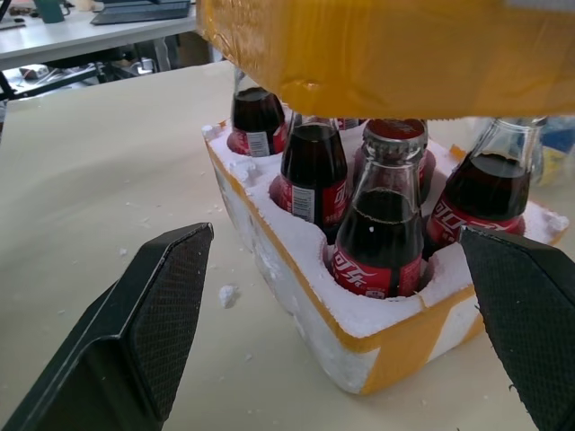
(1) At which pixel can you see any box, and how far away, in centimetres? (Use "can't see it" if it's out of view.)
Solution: 387,53, 7.0 centimeters
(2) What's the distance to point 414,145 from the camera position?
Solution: 14.7 centimeters.
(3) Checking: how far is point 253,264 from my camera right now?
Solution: 33.3 centimeters.
